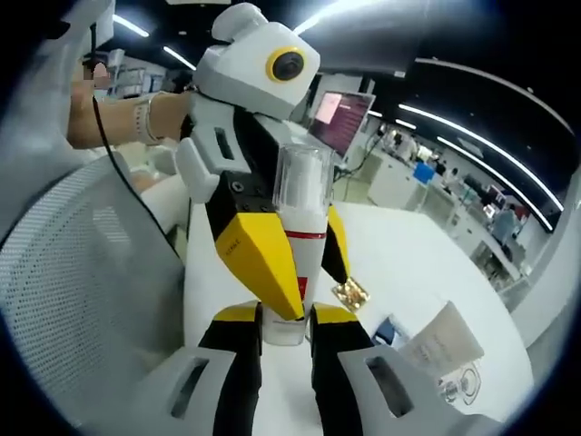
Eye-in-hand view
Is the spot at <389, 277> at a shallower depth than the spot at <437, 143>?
Yep.
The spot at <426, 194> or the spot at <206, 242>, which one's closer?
The spot at <206, 242>.
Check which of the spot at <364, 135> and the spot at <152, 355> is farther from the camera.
The spot at <364, 135>.
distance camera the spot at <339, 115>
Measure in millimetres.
591 millimetres.
